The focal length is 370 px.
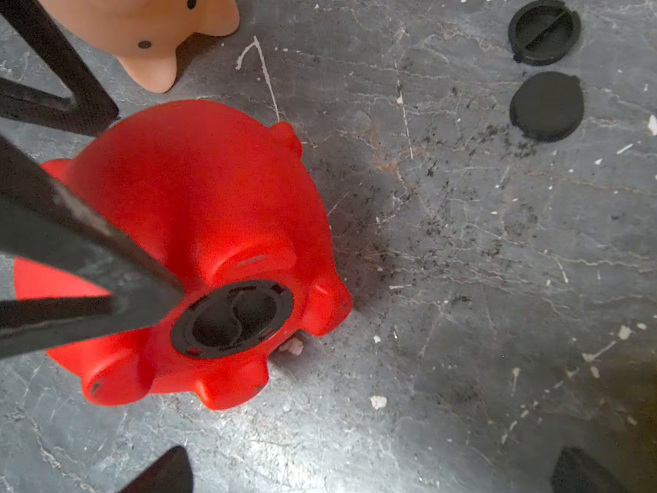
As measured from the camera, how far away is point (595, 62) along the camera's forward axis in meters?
0.175

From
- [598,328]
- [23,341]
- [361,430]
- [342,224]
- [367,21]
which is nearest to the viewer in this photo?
[23,341]

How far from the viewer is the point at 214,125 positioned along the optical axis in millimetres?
137

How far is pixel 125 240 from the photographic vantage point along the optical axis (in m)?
0.092

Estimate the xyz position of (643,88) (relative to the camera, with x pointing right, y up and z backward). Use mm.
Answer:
(156, 73, -164)

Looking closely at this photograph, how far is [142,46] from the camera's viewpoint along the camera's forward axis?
0.790 feet

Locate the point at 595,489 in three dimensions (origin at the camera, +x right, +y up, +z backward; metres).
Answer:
(0.053, -0.045, -0.066)

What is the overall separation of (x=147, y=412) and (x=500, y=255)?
8.05 inches

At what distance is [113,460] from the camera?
219 mm

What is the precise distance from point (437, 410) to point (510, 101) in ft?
0.499

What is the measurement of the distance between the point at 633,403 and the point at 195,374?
0.177 m

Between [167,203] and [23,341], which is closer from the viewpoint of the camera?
[23,341]

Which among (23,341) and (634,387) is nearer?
(23,341)

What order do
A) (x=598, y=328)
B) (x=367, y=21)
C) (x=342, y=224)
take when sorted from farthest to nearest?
1. (x=367, y=21)
2. (x=342, y=224)
3. (x=598, y=328)

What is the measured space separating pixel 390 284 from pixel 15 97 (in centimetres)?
16.1

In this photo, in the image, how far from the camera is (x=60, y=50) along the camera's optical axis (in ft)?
0.467

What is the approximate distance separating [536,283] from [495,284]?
0.73 inches

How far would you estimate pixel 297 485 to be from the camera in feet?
0.588

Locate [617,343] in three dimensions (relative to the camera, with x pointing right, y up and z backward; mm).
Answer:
(125, -39, -143)

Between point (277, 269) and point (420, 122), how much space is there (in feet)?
0.405

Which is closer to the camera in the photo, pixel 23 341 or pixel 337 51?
pixel 23 341

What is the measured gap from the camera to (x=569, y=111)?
16.8 centimetres

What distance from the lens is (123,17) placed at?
0.720ft
